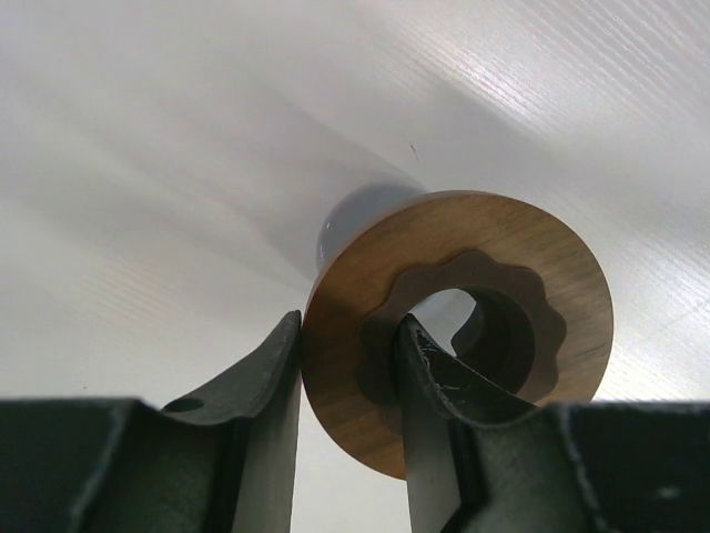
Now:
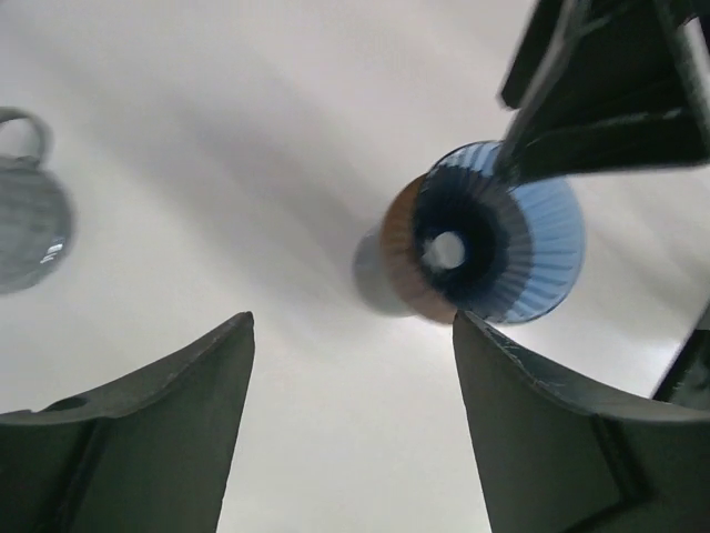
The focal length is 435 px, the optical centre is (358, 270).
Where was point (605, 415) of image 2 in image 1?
on the gripper
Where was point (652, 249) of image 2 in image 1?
out of view
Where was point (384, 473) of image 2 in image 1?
[395, 494]
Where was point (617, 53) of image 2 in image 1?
moved
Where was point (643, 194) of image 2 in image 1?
out of view
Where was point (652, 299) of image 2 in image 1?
out of view
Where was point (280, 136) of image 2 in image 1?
[165, 72]
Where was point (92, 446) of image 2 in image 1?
on the gripper
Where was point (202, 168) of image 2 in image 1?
[59, 153]
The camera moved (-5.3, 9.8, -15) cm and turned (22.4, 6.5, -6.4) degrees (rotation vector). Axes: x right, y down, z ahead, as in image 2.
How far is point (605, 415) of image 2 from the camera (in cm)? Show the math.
Match in image 1: it moves with the camera, so can't triangulate
Depth by eye ≈ 6.3 cm
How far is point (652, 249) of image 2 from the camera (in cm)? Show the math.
Match in image 1: out of view, so can't triangulate
Depth by eye ≈ 46.5 cm
